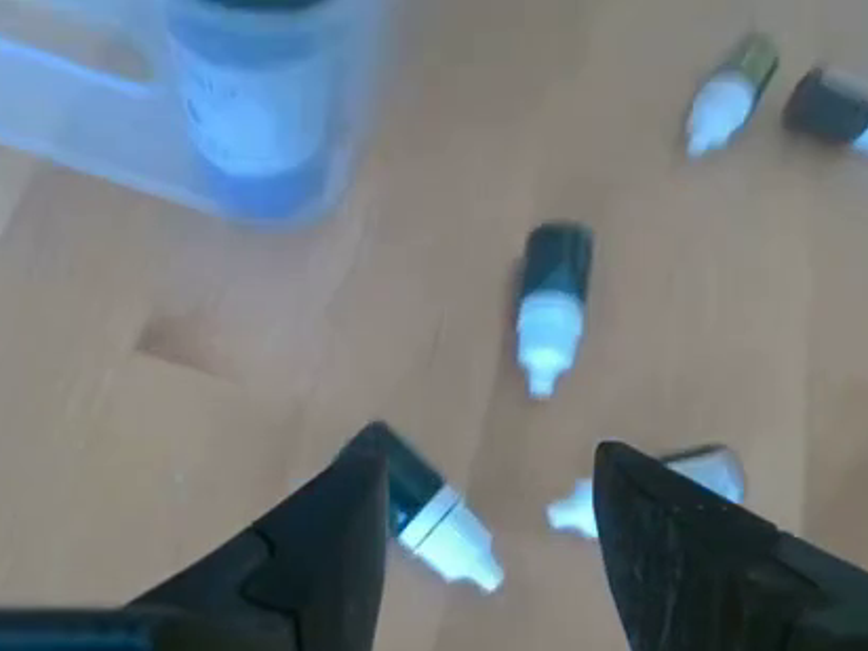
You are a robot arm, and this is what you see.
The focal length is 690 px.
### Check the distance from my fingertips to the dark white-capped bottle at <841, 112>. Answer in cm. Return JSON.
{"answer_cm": 20.8}

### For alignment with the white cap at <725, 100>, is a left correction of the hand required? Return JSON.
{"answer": false}

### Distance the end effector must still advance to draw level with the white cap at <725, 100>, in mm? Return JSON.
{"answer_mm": 142}

